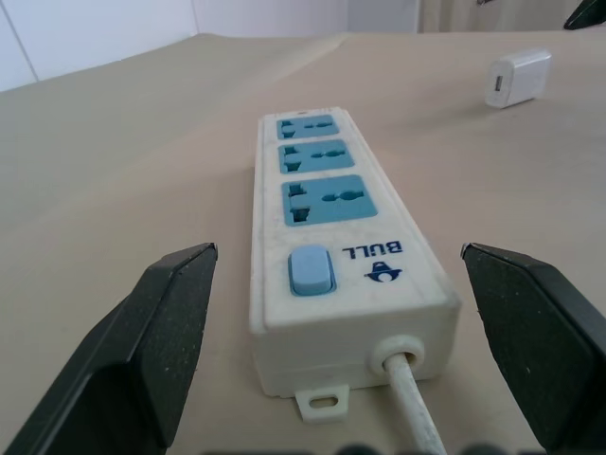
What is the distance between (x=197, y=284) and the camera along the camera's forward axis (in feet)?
0.309

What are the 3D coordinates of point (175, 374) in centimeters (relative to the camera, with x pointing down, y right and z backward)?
(2.9, -2.6, -7.4)

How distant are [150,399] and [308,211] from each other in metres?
0.079

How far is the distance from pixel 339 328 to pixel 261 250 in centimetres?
3.4

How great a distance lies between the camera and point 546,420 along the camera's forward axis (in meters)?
0.067

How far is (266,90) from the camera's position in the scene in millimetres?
401

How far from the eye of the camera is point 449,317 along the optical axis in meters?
0.088

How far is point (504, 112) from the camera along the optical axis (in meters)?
0.276

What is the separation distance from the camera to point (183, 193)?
0.214 m

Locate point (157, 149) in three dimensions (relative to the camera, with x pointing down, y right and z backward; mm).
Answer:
(-60, -110, -282)

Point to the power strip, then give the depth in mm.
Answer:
(336, 246), 107 mm

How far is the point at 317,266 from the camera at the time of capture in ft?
0.315

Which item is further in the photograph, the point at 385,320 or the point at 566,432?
the point at 385,320

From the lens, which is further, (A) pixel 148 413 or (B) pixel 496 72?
(B) pixel 496 72

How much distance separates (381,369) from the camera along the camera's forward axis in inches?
3.70

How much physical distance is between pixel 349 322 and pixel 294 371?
0.066 feet

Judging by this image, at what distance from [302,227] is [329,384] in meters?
0.046

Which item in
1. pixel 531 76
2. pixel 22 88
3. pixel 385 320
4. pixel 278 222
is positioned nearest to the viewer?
pixel 385 320
